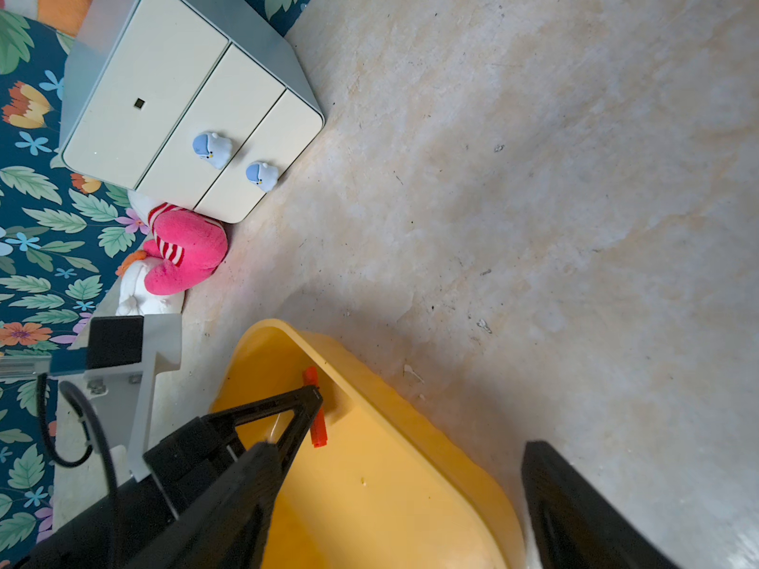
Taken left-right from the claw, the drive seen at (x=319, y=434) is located 2 inches left.
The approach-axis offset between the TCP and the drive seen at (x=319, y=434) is 4 inches.
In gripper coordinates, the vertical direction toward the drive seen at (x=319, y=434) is down.
